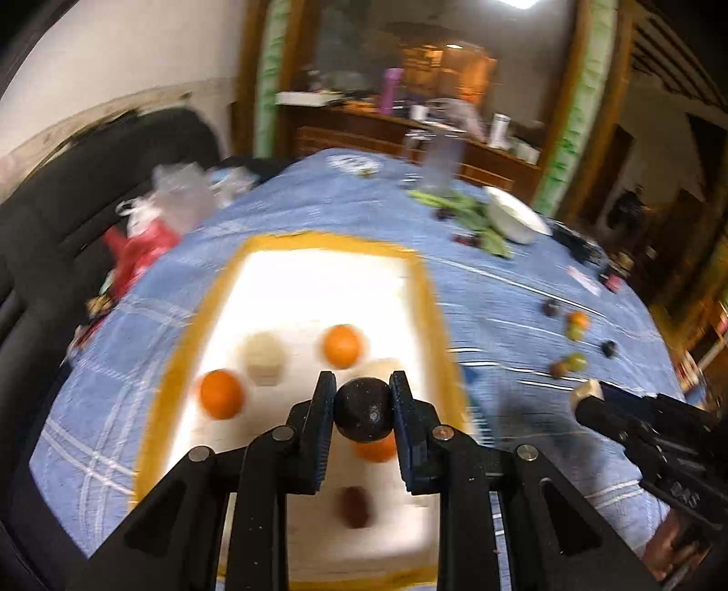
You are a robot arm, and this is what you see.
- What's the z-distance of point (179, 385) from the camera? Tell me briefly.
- It's 160 millimeters away.
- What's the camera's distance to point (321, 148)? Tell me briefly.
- 1124 millimeters or so.
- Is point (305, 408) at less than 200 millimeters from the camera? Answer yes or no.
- Yes.
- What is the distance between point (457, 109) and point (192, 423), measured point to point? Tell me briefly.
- 1314 millimeters or so.
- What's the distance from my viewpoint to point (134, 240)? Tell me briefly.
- The depth is 487 millimeters.
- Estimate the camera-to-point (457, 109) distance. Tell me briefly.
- About 929 millimeters.
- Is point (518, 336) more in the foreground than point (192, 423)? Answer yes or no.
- No.
